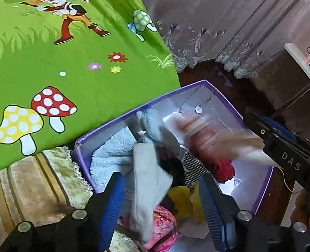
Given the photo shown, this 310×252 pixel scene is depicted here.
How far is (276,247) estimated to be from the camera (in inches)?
2.34

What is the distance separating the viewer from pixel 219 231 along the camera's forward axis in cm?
7.3

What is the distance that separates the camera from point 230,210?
0.080 metres

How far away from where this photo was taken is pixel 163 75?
353mm

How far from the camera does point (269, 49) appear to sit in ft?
4.550

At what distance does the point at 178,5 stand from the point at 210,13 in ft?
0.688

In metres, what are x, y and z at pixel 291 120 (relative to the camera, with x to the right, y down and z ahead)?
(1.325, -0.051, 1.573)

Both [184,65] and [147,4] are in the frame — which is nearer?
[147,4]

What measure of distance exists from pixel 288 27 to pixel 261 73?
1.791 feet

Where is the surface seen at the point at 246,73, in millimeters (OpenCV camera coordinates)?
(843, -489, 1636)

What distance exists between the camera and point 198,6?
2.614 ft

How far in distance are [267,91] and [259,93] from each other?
0.082m

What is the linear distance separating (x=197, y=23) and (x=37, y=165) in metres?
1.006

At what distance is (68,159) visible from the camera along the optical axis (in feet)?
0.671

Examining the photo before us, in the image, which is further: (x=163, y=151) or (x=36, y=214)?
(x=163, y=151)

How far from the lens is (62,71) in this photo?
0.871ft

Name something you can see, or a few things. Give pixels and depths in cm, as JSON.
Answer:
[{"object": "purple cardboard box", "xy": [209, 87], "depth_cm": 39.7}, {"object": "blurred grey-white sock", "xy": [148, 180], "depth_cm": 23.3}, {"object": "striped blanket", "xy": [5, 208], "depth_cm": 10.8}, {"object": "pale towel", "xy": [110, 151], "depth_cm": 28.3}, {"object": "green cartoon sheet", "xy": [5, 49], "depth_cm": 23.6}]

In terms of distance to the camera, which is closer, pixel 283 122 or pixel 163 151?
pixel 163 151
